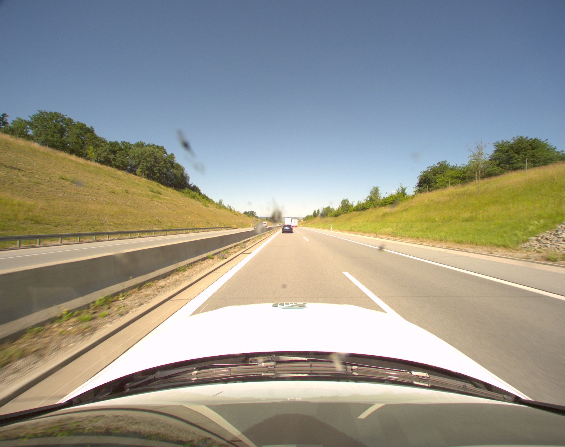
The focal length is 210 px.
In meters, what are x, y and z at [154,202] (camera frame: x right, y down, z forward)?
(-29.89, -4.38, 47.85)

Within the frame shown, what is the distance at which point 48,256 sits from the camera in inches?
378

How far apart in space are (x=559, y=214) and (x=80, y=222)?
120 ft

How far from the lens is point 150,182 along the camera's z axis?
2958 inches

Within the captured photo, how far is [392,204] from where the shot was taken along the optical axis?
4008 cm

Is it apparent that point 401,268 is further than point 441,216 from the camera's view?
No

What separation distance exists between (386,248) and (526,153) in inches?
1466

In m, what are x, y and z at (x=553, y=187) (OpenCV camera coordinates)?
(17.50, -2.25, 13.82)

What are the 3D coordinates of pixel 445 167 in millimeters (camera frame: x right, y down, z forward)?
(41031, -13931, 54549)

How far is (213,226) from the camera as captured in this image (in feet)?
180

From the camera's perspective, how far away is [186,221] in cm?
4497

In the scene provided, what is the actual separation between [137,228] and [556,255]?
35.1 meters

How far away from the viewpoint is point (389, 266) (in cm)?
725

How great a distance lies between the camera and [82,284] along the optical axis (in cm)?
372

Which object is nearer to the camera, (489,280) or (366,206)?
(489,280)

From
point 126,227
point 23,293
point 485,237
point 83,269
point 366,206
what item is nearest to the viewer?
point 23,293

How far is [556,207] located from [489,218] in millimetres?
3138

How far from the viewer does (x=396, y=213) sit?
30.2m

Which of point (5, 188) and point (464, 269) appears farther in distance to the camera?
point (5, 188)

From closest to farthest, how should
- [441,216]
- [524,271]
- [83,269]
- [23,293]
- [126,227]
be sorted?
1. [23,293]
2. [83,269]
3. [524,271]
4. [441,216]
5. [126,227]

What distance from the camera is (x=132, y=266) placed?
16.2 feet

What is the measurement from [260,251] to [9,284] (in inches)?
373

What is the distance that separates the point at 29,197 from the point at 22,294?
2874cm
